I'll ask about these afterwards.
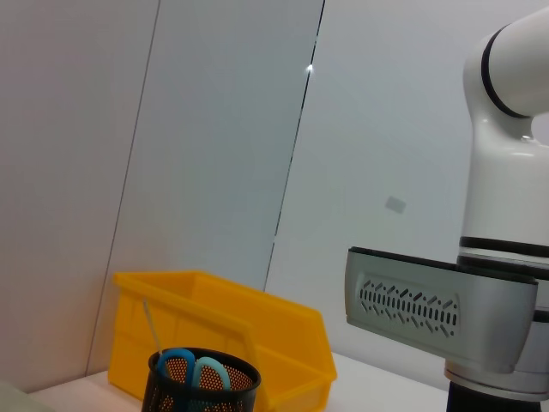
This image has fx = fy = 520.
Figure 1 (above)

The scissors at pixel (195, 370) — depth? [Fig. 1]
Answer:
I'd estimate 381 mm.
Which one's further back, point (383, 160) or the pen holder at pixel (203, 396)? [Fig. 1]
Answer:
Point (383, 160) is further away.
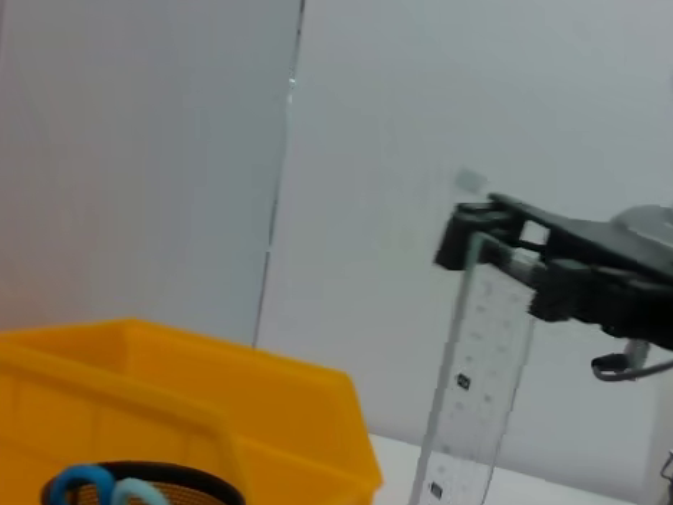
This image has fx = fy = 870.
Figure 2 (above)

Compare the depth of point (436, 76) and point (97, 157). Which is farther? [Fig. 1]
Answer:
The farther one is point (436, 76).
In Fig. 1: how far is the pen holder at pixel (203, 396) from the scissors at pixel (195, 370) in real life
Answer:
approx 36 mm
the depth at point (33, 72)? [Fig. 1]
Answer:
Approximately 460 mm.
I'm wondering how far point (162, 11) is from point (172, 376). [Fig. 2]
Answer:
~285 mm
